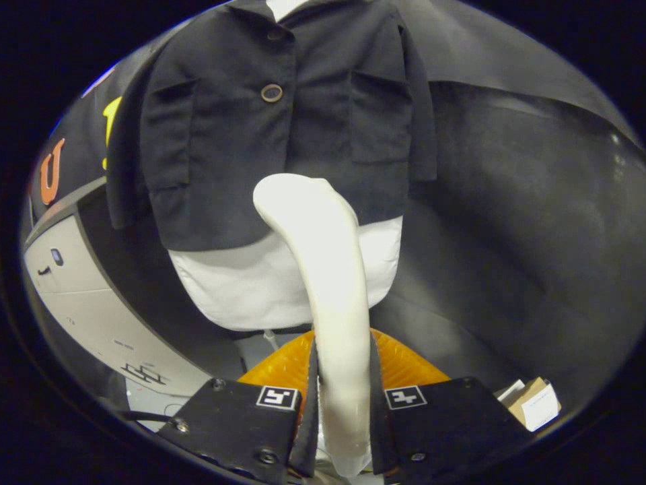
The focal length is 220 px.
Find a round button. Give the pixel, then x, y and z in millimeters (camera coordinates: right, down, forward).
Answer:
[272, 93], at (-47, -139, 132)

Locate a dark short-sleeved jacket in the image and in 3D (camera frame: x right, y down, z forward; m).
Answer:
(287, 128), at (-0.032, -0.108, 0.155)

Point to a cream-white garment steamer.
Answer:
(322, 269)

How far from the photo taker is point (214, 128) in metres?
0.14

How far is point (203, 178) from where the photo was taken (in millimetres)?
153

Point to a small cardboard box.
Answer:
[533, 403]

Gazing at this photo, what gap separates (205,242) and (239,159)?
0.09 meters

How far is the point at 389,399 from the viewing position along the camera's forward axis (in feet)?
0.19

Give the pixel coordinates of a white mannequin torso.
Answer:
(247, 283)

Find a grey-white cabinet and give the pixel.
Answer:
[92,303]

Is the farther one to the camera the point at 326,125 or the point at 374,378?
the point at 326,125

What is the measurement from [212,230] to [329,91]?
6.67 inches

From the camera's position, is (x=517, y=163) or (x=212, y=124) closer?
(x=212, y=124)

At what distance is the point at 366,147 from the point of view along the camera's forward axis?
0.18m

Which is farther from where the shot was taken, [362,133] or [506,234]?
[506,234]

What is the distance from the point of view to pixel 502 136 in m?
0.18

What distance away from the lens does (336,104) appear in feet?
0.49

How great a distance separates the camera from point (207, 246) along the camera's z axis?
172mm

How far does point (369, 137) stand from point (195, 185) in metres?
0.16

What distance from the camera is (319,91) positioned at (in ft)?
0.46

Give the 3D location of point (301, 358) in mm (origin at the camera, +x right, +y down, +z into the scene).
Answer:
(-13, 71, 102)

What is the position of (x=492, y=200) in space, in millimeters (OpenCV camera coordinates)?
(233, -69, 228)

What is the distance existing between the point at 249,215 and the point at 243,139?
73 millimetres
